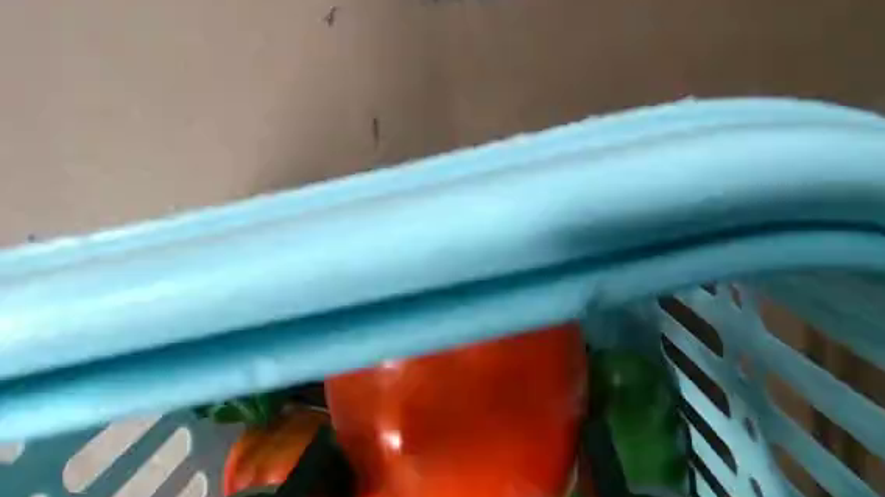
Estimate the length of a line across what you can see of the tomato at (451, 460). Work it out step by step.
Real span ≈ 5.0 cm
Edge pixels: (360, 480), (576, 435)
Span in the image = √((576 − 360)² + (480 − 435)²) = 221 px
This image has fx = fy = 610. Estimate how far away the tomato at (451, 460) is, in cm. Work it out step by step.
Depth = focal length × real span ÷ span in the image = 610 × 5.0 ÷ 221 = 13.8 cm
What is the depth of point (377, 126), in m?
0.19
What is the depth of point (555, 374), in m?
0.13
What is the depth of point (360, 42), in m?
0.18
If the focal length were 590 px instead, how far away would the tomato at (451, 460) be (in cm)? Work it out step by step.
Depth = focal length × real span ÷ span in the image = 590 × 5.0 ÷ 221 = 13.3 cm
